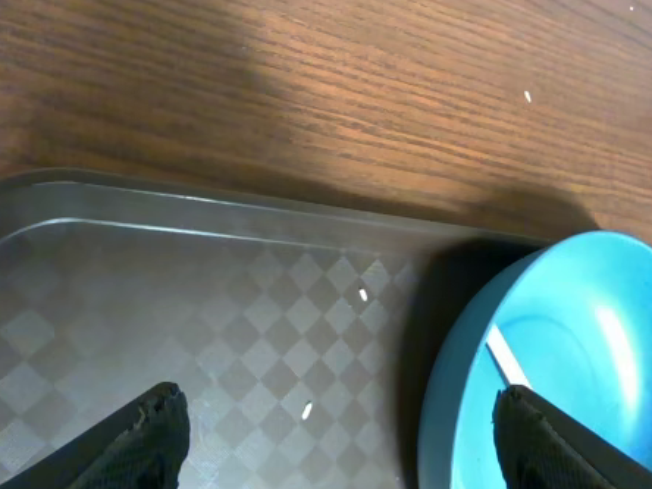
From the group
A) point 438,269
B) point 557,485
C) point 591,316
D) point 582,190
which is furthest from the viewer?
point 582,190

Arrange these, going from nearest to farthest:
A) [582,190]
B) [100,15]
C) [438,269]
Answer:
[100,15], [438,269], [582,190]

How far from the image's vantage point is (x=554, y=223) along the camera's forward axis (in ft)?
0.929

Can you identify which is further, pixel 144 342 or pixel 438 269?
pixel 438 269

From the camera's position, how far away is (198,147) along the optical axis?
19.0 cm

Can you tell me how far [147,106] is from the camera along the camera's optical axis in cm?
18.2

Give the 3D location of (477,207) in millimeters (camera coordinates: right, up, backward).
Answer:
(82, 20, -255)

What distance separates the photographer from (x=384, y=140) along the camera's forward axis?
0.231 m

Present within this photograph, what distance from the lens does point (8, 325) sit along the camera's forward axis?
157 millimetres

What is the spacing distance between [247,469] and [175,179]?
11.6 centimetres

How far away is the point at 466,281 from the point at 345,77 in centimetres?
11.8

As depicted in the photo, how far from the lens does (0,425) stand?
154 millimetres

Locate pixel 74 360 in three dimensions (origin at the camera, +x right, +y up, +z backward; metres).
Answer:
(-0.086, -0.040, -0.164)

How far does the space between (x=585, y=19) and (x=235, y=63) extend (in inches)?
9.94

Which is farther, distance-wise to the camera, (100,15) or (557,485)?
(100,15)

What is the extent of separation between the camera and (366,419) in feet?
0.699

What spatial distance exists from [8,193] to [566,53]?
0.314m

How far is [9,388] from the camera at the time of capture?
0.156 metres

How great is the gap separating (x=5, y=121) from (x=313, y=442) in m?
0.166

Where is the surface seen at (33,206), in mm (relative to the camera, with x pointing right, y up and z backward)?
(-96, 13, -158)

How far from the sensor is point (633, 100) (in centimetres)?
33.2

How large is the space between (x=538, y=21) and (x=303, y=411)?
26.8 cm

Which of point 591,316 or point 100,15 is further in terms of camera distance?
point 591,316
